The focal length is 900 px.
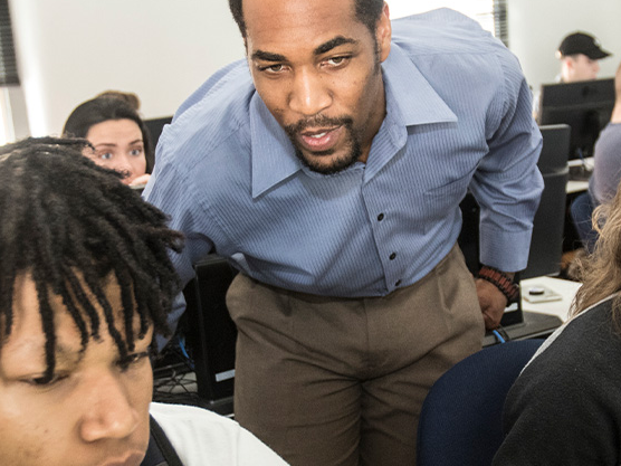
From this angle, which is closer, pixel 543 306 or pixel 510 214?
pixel 510 214

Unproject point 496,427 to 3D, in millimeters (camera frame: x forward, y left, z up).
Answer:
(1159, -243, -254)

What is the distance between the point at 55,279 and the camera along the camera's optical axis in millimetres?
741

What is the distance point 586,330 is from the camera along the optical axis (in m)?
1.14

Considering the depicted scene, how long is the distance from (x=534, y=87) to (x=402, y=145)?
478cm

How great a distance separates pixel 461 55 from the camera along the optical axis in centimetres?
171

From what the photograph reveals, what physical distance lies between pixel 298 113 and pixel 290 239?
0.27 metres

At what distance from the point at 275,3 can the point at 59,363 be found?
774mm

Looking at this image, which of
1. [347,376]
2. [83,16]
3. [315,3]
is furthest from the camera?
[83,16]

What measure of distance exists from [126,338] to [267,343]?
89cm

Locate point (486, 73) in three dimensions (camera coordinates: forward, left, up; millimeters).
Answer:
(1711, -334, 302)

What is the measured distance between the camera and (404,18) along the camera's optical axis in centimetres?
196

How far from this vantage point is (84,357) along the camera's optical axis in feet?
2.43

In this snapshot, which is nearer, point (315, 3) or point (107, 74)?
point (315, 3)

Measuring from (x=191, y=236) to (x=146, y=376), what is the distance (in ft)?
2.52

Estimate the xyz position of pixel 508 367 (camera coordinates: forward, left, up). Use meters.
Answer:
(1.20, -0.27, -0.18)

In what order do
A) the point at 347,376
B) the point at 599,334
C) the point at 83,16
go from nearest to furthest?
the point at 599,334 < the point at 347,376 < the point at 83,16

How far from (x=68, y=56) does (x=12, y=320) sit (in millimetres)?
3909

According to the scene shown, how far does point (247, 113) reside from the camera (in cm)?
156

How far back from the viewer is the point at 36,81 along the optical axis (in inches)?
174

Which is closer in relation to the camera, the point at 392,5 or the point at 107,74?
the point at 107,74

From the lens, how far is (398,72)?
1627 mm

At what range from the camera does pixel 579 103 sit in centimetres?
459
